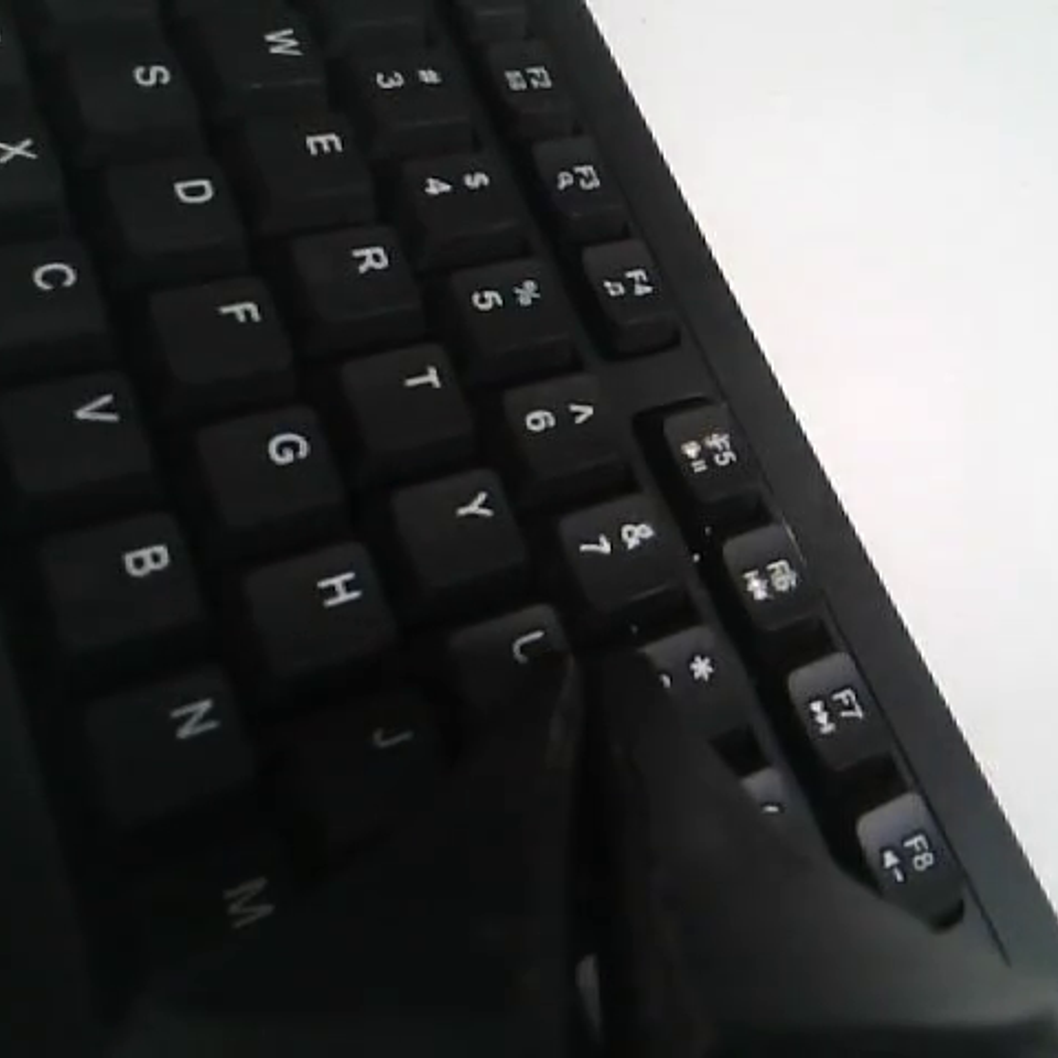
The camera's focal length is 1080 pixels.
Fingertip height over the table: 32 millimetres.
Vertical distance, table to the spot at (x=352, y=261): 26 millimetres.
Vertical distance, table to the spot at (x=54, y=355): 24 millimetres.
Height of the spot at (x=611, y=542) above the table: 27 millimetres.
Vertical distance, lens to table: 147 millimetres.
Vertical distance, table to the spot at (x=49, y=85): 23 millimetres.
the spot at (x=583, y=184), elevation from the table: 26 millimetres.
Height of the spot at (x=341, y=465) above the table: 23 millimetres.
